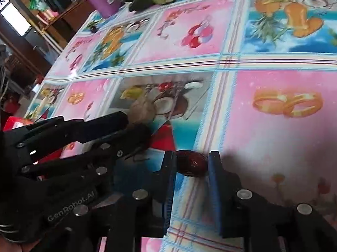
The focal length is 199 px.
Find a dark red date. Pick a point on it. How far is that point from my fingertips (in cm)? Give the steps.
Where the fingertips would meet: pixel (193, 159), depth ~ 12.9 cm
Dark red date: pixel (192, 161), depth ~ 12.6 cm
Forward = object depth - fingertip depth = 12.6 - 12.9 = -0.3 cm
Right of the fingertips ~ -0.1 cm
Down from the fingertips ~ 0.0 cm
Straight-line distance = sqrt(forward**2 + right**2 + down**2) = sqrt((-0.3)**2 + (-0.1)**2 + 0.0**2) = 0.3 cm
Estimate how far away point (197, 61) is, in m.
0.198
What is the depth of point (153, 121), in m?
0.179
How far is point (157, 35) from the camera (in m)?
0.265
